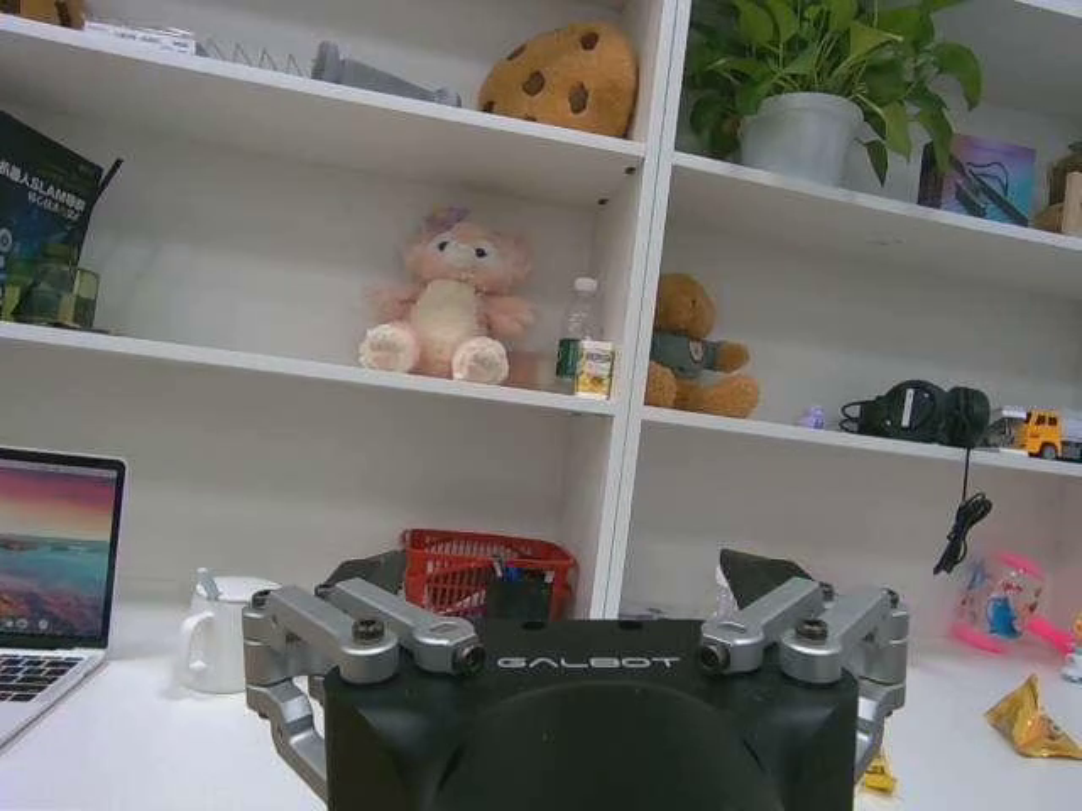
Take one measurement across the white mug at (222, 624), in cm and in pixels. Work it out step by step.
True size ≈ 11.4 cm
Opposite edges: (203, 691), (237, 576)
Apparent size = √((237 − 203)² + (691 − 576)²) = 120 px
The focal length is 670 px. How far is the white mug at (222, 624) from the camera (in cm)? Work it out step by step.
Depth = focal length × true size ÷ apparent size = 670 × 11.4 ÷ 120 = 63.6 cm
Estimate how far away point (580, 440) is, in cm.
103.1
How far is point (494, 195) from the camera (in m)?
1.081
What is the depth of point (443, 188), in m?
1.067
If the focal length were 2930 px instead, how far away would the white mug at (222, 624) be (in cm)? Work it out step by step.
Depth = focal length × true size ÷ apparent size = 2930 × 11.4 ÷ 120 = 278.4 cm
